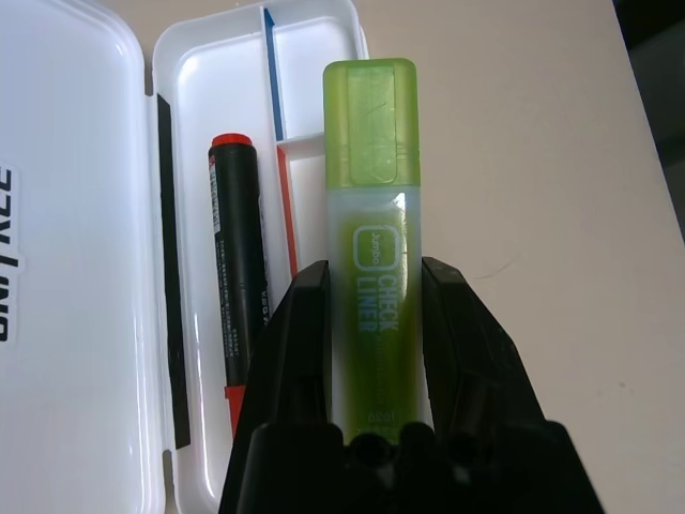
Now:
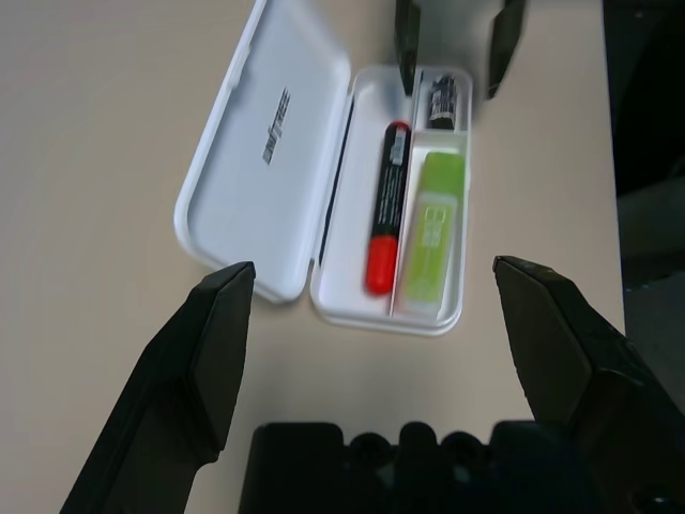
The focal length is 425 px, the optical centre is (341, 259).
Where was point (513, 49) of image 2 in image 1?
out of view
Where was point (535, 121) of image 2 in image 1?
[479, 43]
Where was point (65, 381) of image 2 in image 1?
out of view
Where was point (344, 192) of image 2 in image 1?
[201, 285]
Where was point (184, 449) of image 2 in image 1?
on the gripper
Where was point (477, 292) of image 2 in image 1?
hidden
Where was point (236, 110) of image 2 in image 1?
out of view
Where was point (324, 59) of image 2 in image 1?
[70, 53]
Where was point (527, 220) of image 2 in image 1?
[511, 244]
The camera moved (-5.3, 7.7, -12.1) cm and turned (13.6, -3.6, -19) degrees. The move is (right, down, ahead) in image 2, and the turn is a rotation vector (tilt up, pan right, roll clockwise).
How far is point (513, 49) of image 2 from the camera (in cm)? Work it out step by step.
Match in image 1: out of view, so can't triangulate
Depth by eye ≈ 25.9 cm
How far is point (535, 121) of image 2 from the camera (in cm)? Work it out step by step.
Match in image 1: (479, 43)
Lens distortion: small
Without the rotation = (479, 43) rotated by (-13.6, 3.6, 19) degrees = (542, 209)
Shift in y = 209 - 121 = 88 px
Pixels from centre = 209 - 259 = -50 px
Depth = (focal length * move down - pixels from centre * move ahead) / shift = (425 * 7.7 - (-50) * (-12.1)) / 88 = (3272.5 - 605) / 88 = 2667.5 / 88 = 30.3 cm
